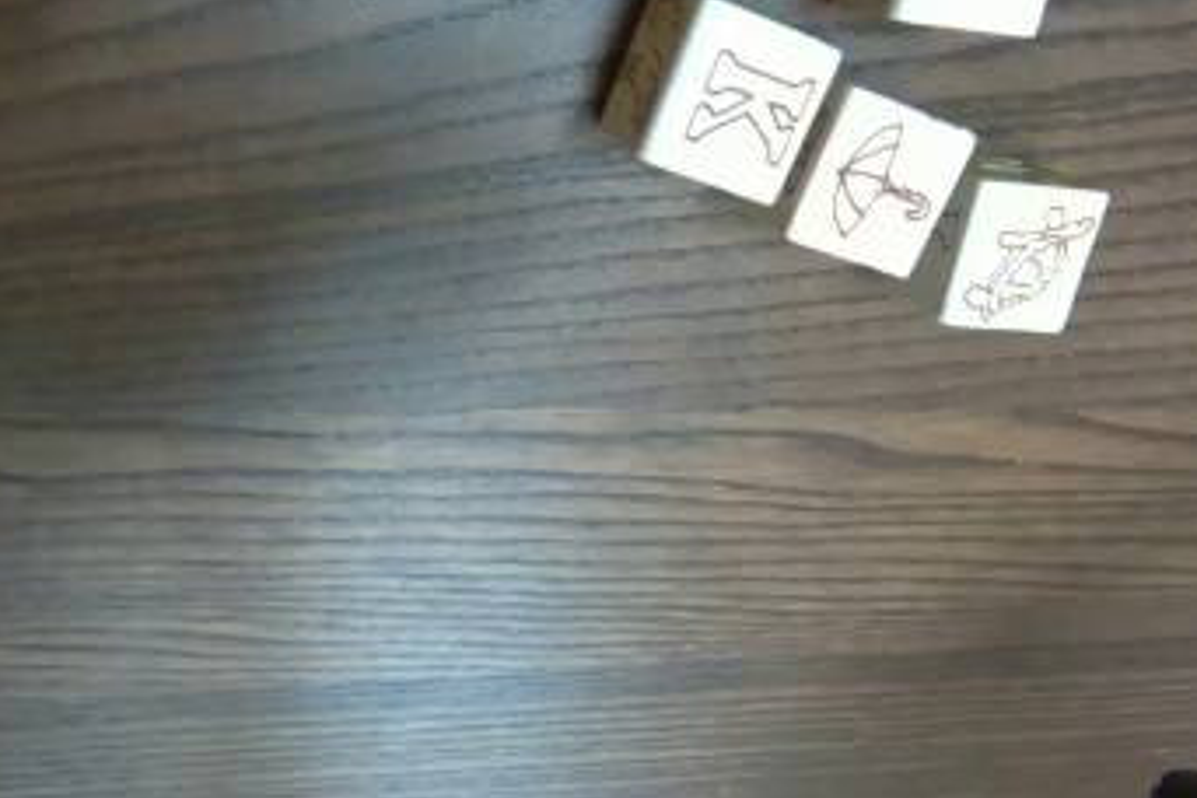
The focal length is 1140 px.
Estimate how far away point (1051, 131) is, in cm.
24.9
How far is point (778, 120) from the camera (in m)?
0.204
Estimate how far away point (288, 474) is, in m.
0.249
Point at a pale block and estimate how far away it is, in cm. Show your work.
Location: (715, 99)
Opposite edges: (685, 177), (751, 12)
Size in pixels = sqrt((751 - 685)^2 + (177 - 12)^2) = 178 px
Actual size ≈ 3.0 cm
Depth = focal length * actual size / size in pixels = 1140 * 3.0 / 178 = 19.2 cm
